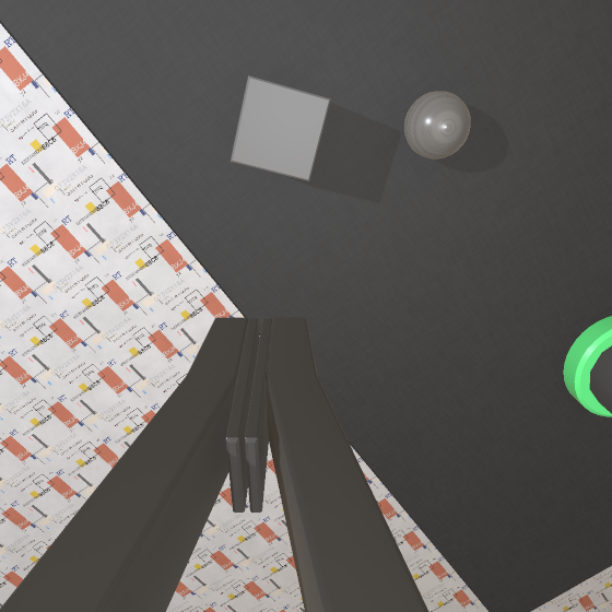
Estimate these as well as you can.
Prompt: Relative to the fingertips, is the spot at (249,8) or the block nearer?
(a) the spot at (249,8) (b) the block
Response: (b)

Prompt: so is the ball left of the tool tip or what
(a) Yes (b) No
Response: (b)

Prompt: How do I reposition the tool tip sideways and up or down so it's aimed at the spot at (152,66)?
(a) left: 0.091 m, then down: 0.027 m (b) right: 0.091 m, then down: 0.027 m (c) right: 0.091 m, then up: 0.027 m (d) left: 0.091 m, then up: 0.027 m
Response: (d)

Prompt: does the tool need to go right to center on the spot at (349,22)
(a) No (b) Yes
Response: (b)

